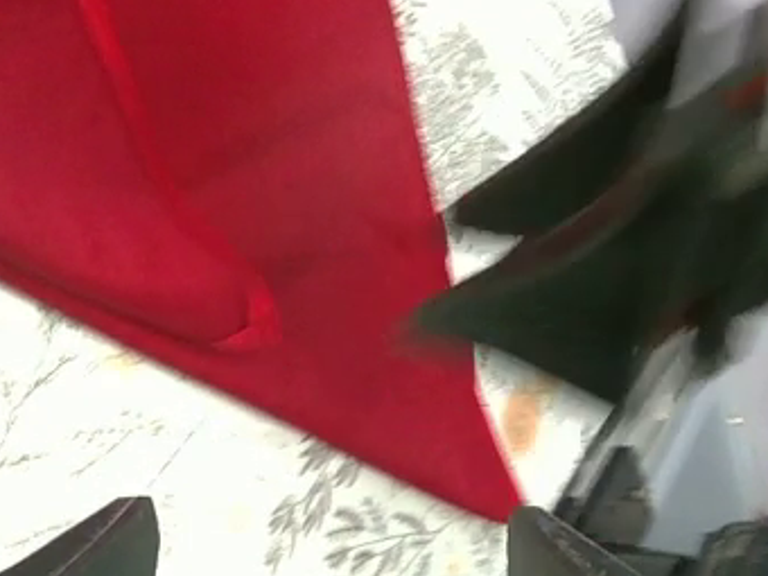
the red napkin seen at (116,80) offset left or right of the gripper:
left: 7.1cm
tool tip to the red napkin along axis:
18.3cm
